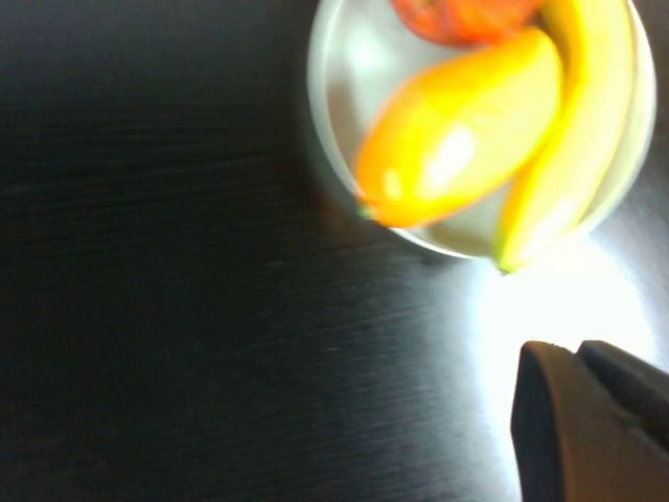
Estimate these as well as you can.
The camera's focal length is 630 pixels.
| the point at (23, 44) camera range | 30.6 centimetres |
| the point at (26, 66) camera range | 30.5 centimetres |
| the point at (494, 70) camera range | 26.6 centimetres |
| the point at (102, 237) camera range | 30.1 centimetres |
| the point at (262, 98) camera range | 31.6 centimetres |
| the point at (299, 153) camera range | 31.6 centimetres |
